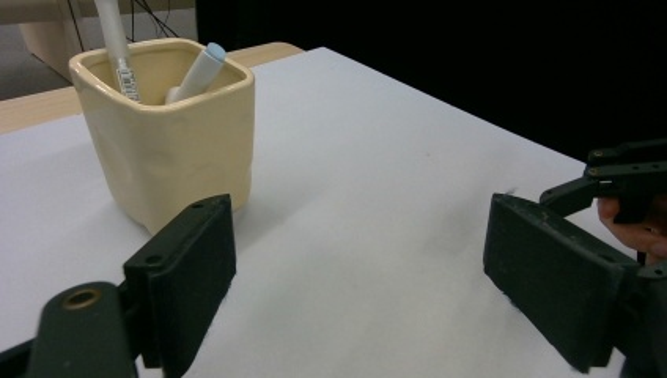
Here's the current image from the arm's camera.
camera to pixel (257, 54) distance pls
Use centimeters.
The depth is 58.2 centimeters.

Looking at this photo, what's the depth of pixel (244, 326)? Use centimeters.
Its depth is about 21.1 centimeters.

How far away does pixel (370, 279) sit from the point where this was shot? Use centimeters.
Estimated at 25.4 centimeters.

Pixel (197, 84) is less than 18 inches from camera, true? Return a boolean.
True

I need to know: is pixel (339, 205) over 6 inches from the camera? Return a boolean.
True

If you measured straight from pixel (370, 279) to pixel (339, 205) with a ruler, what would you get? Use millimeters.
Close to 79 millimeters.

